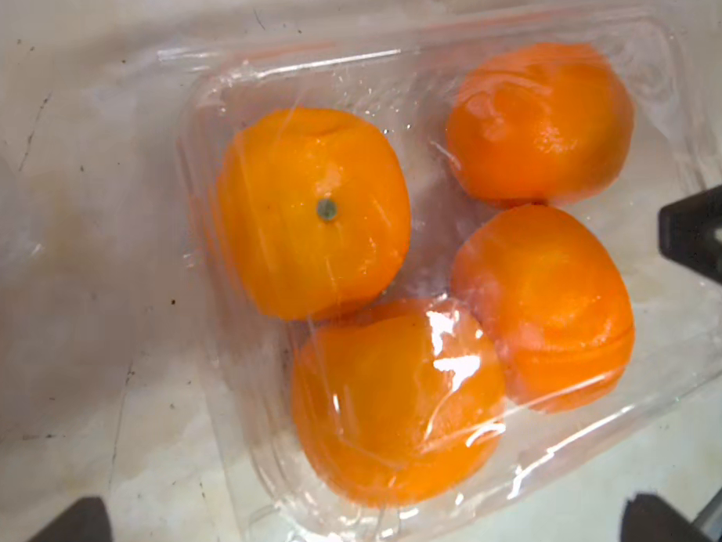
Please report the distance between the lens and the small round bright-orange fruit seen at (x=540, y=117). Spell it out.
Twenty centimetres
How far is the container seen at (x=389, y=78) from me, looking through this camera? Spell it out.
Twenty-five centimetres
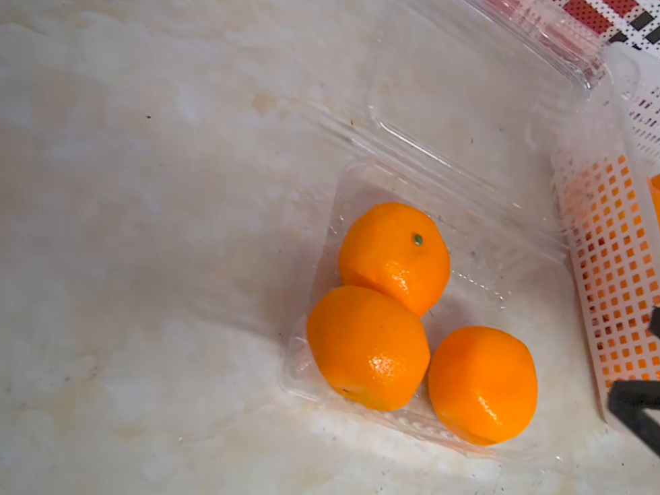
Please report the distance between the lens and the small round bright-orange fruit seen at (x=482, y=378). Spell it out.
Twenty-nine centimetres
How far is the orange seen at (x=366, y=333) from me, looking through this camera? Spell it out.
Twenty-five centimetres
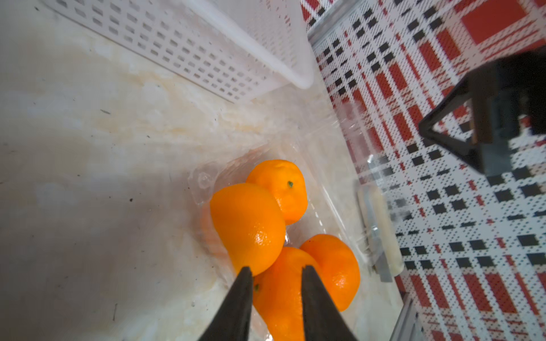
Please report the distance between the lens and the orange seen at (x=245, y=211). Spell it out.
Fifteen centimetres
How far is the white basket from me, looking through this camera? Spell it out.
Eighteen centimetres
